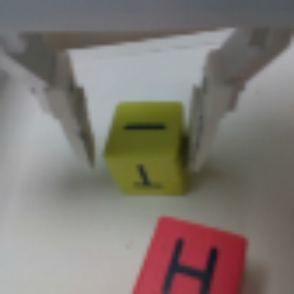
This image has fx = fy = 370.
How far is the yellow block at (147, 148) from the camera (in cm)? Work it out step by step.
Actual span ≈ 3.2 cm
Edges: (106, 148), (180, 148)
Span in pixels = 180 - 106 = 74 px
Depth = focal length × actual span / span in pixels = 370 × 3.2 / 74 = 16.0 cm
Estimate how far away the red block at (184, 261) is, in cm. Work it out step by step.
Actual span ≈ 3.2 cm
Edges: (148, 254), (241, 273)
Span in pixels = √((241 - 148)² + (273 - 254)²) = 95 px
Depth = focal length × actual span / span in pixels = 370 × 3.2 / 95 = 12.5 cm
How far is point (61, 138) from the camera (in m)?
0.223
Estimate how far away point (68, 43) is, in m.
0.379
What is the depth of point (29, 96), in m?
0.250
